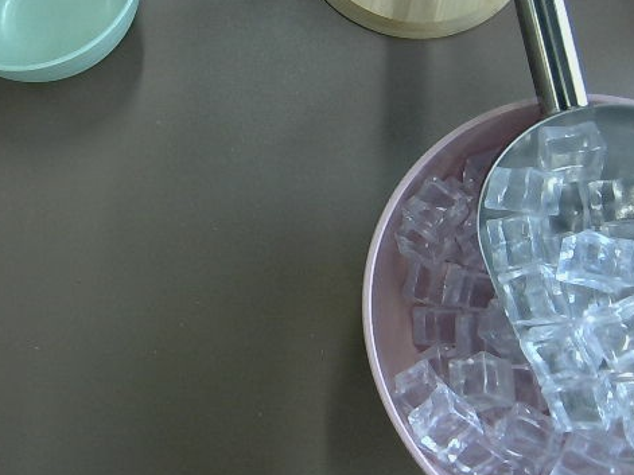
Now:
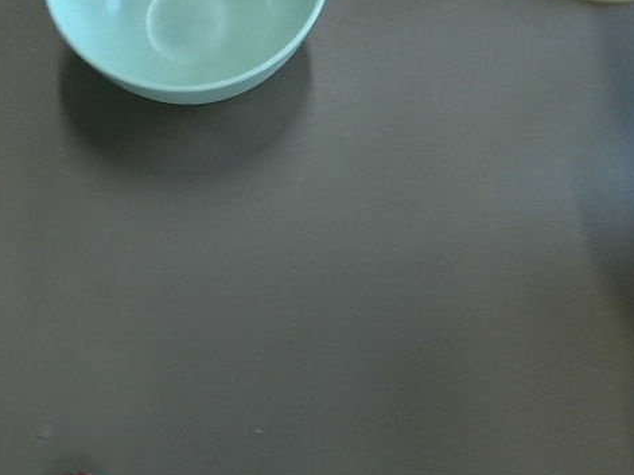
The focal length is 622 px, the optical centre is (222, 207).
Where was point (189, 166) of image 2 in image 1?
[27, 132]
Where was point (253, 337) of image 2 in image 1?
[50, 274]
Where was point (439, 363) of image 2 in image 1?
[192, 314]
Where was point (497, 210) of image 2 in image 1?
[266, 198]
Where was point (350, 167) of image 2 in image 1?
[156, 149]
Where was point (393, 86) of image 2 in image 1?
[205, 87]
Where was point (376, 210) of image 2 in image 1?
[169, 186]
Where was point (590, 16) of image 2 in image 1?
[381, 48]
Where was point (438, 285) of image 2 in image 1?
[205, 253]
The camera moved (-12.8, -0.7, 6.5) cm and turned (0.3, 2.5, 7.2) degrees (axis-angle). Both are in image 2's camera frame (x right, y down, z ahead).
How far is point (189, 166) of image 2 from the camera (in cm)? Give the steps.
Same point in image 1: (27, 132)
Lens distortion: small
Without the rotation = (27, 132) rotated by (-0.3, -2.5, -7.2) degrees = (-11, 161)
Parallax in x = -11 - 189 = -200 px
Pixels from centre = -11 - 222 = -233 px
Depth = (focal length · move right - pixels from centre · move ahead) / parallax = (622 · (-12.8) - (-233) · 6.5) / (-200) = (-7961.6 - (-1514.5)) / (-200) = -6447.1 / (-200) = 32.2 cm
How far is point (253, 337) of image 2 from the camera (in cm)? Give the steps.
Same point in image 1: (50, 274)
Lens distortion: small
Without the rotation = (50, 274) rotated by (-0.3, -2.5, -7.2) degrees = (31, 301)
Parallax in x = 31 - 253 = -222 px
Pixels from centre = 31 - 222 = -191 px
Depth = (focal length · move right - pixels from centre · move ahead) / parallax = (622 · (-12.8) - (-191) · 6.5) / (-222) = (-7961.6 - (-1241.5)) / (-222) = -6720.1 / (-222) = 30.3 cm
